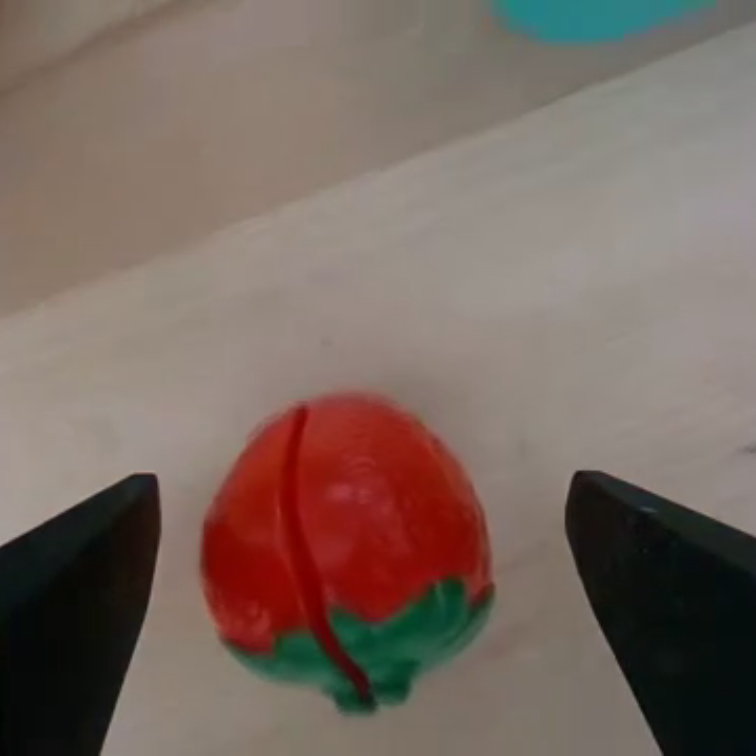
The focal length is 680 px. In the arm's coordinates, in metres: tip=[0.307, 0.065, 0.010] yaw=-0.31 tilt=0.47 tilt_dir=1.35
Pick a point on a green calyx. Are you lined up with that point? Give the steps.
Green calyx: pixel (397, 639)
Spot straight below the gripper: (348, 503)
Error right in the image ~ 0.005 m
Error up in the image ~ -0.017 m
Image right, in the arm's axes = (cos(yaw), sin(yaw)) = (cos(-0.31), sin(-0.31)) = (0.952, -0.305)
Image up, in the arm's axes = (-sin(yaw), cos(yaw)) = (0.305, 0.952)
Move = error right * image right + error up * image up = 0.005 * (0.952, -0.305) + (-0.017) * (0.305, 0.952) = (0.000, -0.018) m
Goal = tip + move = (0.307, 0.065) + (0.000, -0.018) = (0.307, 0.047) m
Length of the move = sqrt(0.000**2 + (-0.018)**2) = 0.018 m
Lined up (within 0.02 m)? 0.018 < 0.02, so yes
